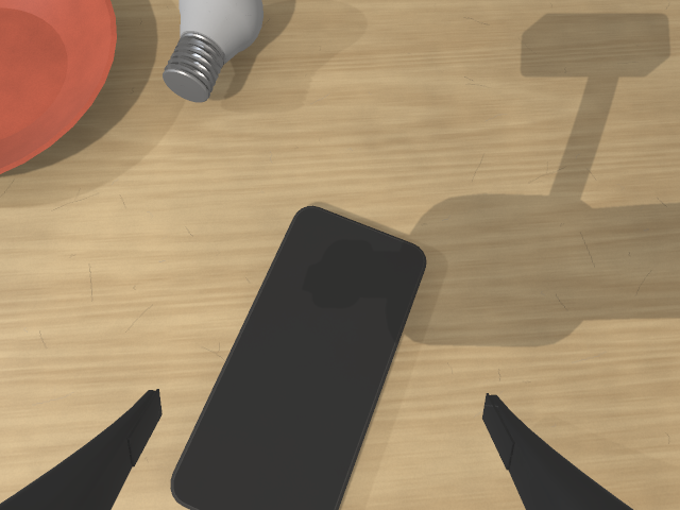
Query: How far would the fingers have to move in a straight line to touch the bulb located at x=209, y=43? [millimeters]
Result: 197mm
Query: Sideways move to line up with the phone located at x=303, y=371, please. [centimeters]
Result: 1.1cm to the left
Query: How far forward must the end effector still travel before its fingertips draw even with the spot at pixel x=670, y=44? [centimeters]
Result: 19.4cm
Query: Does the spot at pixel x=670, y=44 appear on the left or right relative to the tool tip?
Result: right
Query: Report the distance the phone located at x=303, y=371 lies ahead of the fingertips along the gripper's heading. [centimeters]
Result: 6.7cm
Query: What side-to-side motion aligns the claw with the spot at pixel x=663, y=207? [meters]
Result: 0.189m to the right
